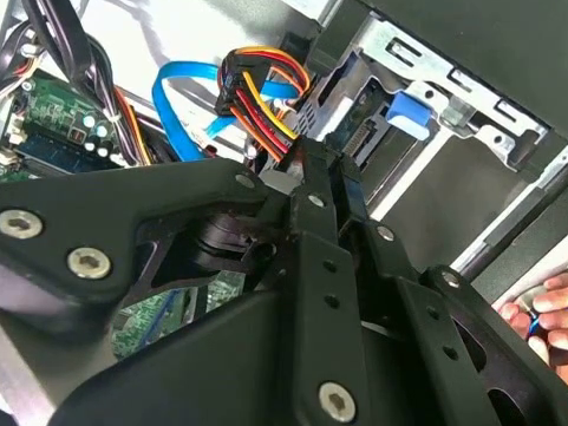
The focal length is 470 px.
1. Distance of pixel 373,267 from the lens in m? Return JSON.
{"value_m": 0.113}
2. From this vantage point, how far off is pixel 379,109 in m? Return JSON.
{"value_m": 0.177}
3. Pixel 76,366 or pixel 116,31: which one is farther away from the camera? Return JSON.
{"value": "pixel 116,31"}
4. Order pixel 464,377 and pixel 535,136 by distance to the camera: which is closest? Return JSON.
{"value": "pixel 464,377"}
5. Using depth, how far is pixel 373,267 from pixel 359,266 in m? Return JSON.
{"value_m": 0.008}
